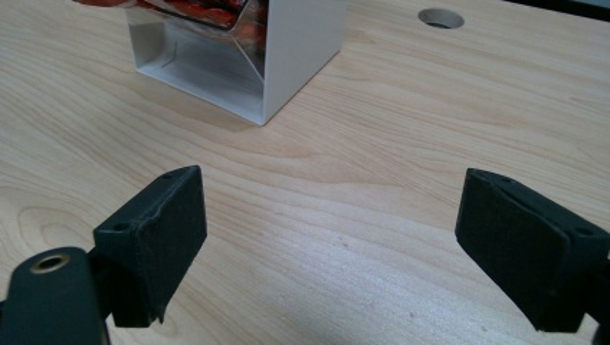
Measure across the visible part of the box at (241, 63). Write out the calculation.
Real size ~ 16.6 cm
Edge pixels: (139, 69), (328, 59)
Apparent size = sqrt((328 - 139)**2 + (69 - 59)**2) = 189 px
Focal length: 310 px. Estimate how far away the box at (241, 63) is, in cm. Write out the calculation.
Distance = focal length * real size / apparent size = 310 * 16.6 / 189 = 27.2 cm
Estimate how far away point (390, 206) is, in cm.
18.7
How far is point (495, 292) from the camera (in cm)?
15.6
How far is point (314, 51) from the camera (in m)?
0.250
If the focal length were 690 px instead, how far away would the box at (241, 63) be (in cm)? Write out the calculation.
Distance = focal length * real size / apparent size = 690 * 16.6 / 189 = 60.6 cm
